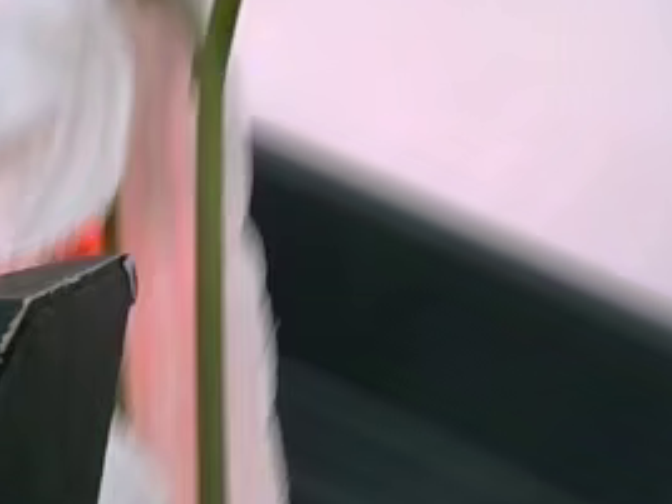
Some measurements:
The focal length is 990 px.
depth from camera for pixel x=63, y=374
In inches, please. Pixel x=63, y=374 sits about 3.2 inches away.
Which lies at the greater depth: pixel x=101, y=199 or pixel x=51, y=399? Pixel x=101, y=199 sits farther back.
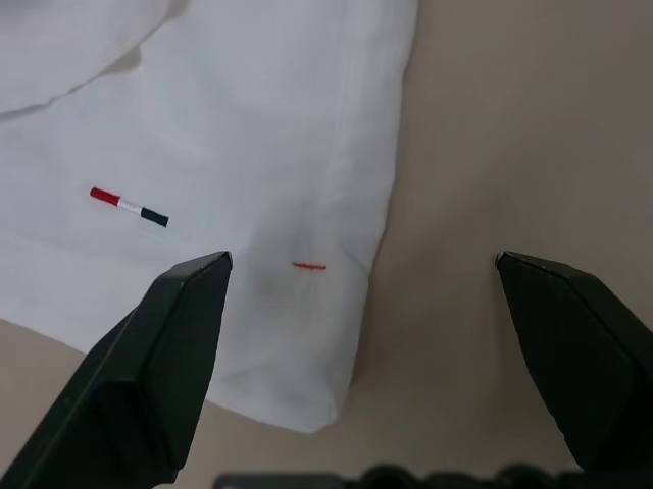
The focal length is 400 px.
depth from camera for pixel x=448, y=112
In inches, please. Pixel x=448, y=112 sits about 4.5 inches away.
